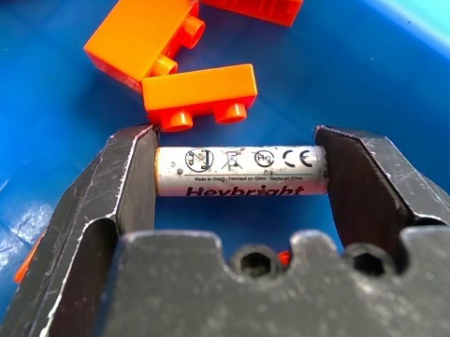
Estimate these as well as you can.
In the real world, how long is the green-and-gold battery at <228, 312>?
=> No green-and-gold battery in view
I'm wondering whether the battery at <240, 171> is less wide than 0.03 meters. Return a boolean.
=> True
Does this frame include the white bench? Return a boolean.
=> False
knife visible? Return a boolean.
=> False
